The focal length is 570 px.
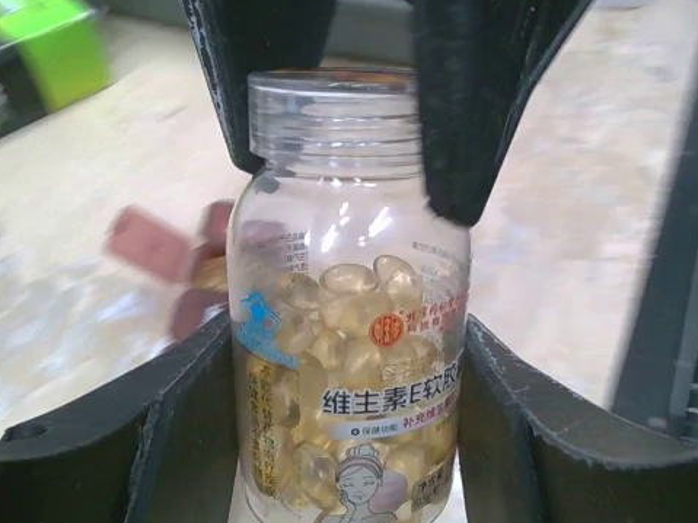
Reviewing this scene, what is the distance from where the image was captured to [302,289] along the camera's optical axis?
100 mm

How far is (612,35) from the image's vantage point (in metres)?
0.467

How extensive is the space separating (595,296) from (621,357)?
37mm

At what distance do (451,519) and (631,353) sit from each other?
0.136 m

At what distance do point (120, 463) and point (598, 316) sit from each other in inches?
11.43

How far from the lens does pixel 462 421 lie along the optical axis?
0.120 metres

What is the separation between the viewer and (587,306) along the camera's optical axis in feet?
1.035

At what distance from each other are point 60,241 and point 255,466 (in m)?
0.248

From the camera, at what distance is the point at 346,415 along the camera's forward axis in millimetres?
104

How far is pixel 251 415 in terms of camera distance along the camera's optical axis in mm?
116

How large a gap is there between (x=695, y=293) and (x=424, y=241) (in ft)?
0.978

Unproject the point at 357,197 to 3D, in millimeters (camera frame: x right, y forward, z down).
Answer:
(2, 97, -11)

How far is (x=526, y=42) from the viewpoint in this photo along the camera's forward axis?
0.096m

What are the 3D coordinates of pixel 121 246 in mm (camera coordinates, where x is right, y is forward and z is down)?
(-104, 266, -7)

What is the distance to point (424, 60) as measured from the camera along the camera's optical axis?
0.083 metres

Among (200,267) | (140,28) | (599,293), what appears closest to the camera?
(200,267)

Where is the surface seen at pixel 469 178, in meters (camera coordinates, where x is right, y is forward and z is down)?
(0.020, 0.094, -0.014)

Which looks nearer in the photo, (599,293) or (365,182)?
(365,182)

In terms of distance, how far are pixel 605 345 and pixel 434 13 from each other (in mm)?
269

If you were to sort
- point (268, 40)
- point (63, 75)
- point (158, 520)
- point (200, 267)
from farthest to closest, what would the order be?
point (63, 75)
point (200, 267)
point (268, 40)
point (158, 520)

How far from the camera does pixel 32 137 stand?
0.358 m

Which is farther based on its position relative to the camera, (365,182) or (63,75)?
(63,75)

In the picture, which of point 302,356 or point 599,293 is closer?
point 302,356
